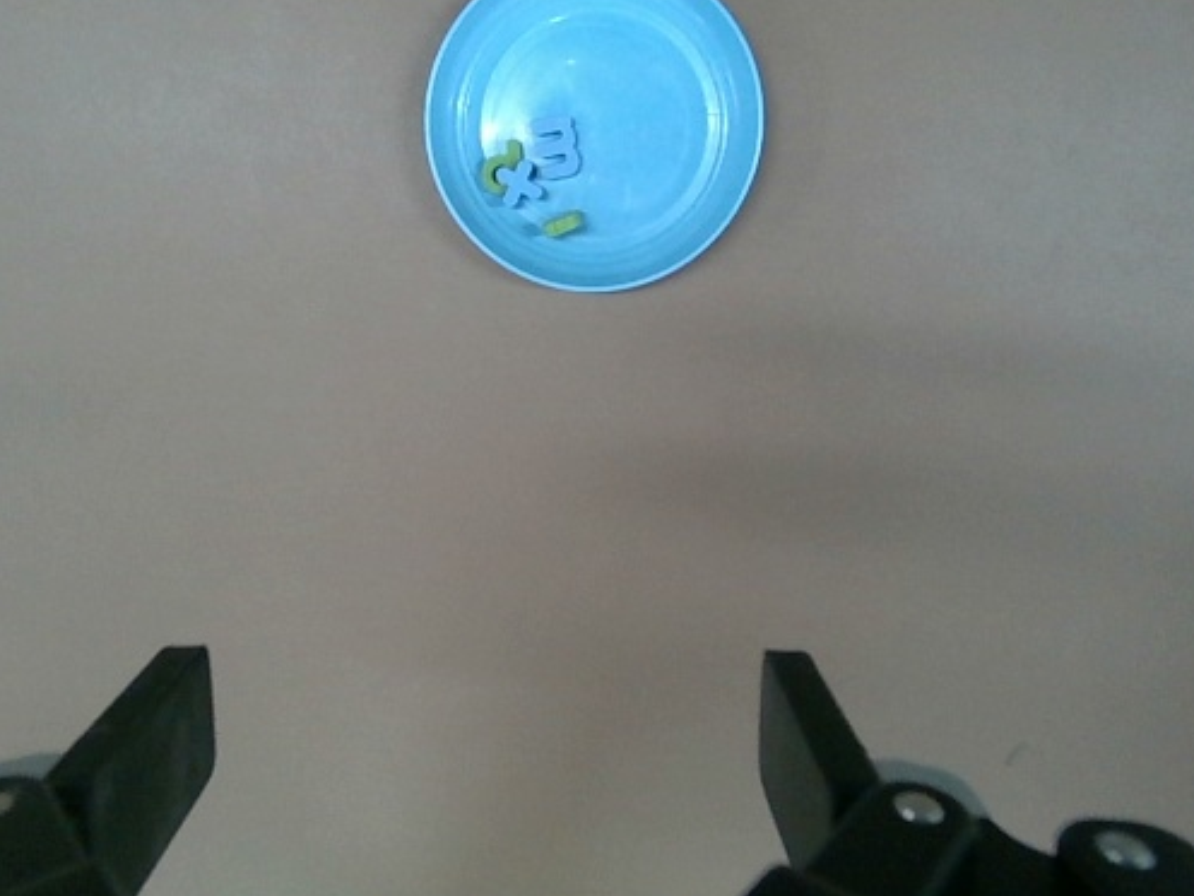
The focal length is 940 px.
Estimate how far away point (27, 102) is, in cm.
57.7
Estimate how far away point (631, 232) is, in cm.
57.9
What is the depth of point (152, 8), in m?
0.568
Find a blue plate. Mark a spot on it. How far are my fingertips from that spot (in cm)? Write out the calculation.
Where the fingertips would meet: at (485, 702), depth: about 16.4 cm
Blue plate: at (593, 104), depth: about 57.0 cm
Forward = object depth - fingertip depth = 57.0 - 16.4 = 40.6 cm
Right of the fingertips: about 4.0 cm
Down from the fingertips: about -21.2 cm
Distance = sqrt(forward^2 + right^2 + down^2) = sqrt(40.6^2 + 4.0^2 + (-21.2)^2) = 46.0 cm
